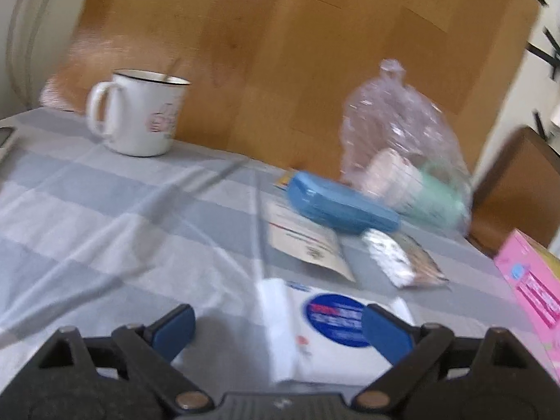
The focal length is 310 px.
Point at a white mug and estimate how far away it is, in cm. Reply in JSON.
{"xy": [140, 113], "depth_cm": 26.8}
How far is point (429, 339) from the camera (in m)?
0.086
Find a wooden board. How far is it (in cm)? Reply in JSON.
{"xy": [296, 49], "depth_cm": 39.1}
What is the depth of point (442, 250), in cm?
37.9
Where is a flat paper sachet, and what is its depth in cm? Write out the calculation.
Position in the image: (308, 245)
Edge pixels: (266, 216), (350, 269)
Apparent size = √((350 − 266)² + (269 − 216)²) = 99 px
True size ≈ 8.0 cm
Depth = focal length × true size / apparent size = 310 × 8.0 / 99 = 25.1 cm
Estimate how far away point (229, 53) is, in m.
0.393
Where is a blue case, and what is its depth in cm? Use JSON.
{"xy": [341, 204], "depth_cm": 28.1}
